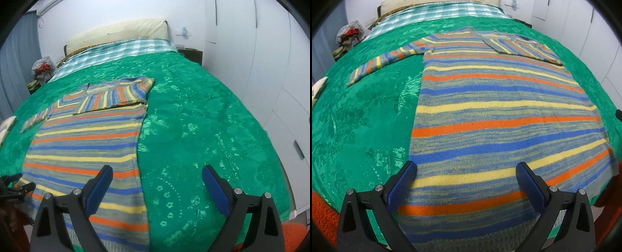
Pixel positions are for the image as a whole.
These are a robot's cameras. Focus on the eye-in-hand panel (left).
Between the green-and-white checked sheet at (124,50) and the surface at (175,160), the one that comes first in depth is the surface at (175,160).
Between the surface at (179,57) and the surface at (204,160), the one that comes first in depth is the surface at (204,160).
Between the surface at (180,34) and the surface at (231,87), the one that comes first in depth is the surface at (231,87).
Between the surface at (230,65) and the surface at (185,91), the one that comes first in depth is the surface at (185,91).
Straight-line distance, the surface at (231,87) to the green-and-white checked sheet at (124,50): 1360mm.
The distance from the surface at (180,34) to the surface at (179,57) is 1263mm.
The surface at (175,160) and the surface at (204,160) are 48mm apart.
